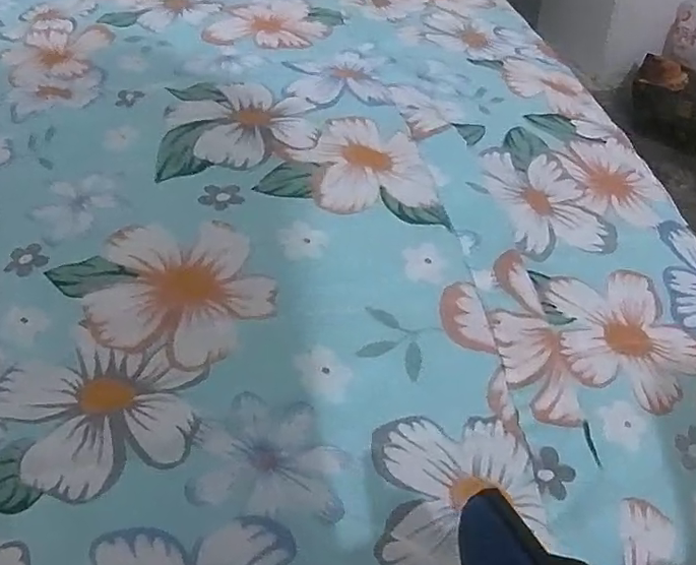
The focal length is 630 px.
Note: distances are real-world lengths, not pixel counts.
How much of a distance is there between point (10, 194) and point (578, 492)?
0.261 metres

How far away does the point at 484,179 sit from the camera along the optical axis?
0.285 m

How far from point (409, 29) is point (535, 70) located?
0.085m

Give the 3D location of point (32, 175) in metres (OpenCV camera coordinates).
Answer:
(-0.144, -0.052, 0.261)

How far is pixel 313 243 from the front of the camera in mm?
242

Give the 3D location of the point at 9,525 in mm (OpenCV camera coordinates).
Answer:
(-98, 72, 156)

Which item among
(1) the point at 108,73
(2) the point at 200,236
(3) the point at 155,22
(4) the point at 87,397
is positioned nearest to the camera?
(4) the point at 87,397

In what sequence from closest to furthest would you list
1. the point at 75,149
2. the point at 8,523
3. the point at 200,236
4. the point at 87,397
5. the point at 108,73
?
1. the point at 8,523
2. the point at 87,397
3. the point at 200,236
4. the point at 75,149
5. the point at 108,73

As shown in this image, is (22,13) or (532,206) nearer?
(532,206)

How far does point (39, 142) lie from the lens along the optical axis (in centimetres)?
27.9

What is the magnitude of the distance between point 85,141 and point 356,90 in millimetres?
141

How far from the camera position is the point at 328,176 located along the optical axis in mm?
269

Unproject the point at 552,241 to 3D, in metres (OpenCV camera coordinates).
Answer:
(0.090, -0.019, 0.264)

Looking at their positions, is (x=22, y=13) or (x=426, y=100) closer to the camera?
(x=426, y=100)

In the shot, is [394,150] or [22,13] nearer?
[394,150]

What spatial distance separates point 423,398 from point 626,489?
7.9 cm

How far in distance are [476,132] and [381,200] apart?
8.4 centimetres

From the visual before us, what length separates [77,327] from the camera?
20.8cm

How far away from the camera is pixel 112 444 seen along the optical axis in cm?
18.0

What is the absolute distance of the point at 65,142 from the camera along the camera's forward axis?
0.278 m

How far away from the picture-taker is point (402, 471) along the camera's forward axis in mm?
186

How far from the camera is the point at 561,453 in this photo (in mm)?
196

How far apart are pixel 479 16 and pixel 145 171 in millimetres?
281
